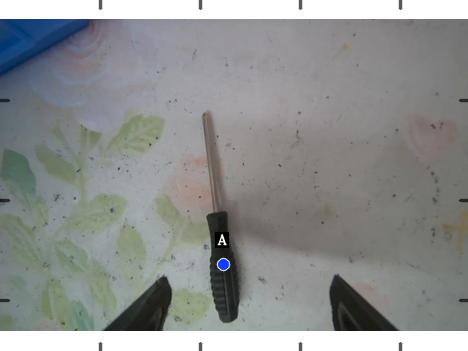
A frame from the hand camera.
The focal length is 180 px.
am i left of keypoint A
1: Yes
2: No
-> 2
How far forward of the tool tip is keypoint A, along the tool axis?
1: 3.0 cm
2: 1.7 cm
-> 1
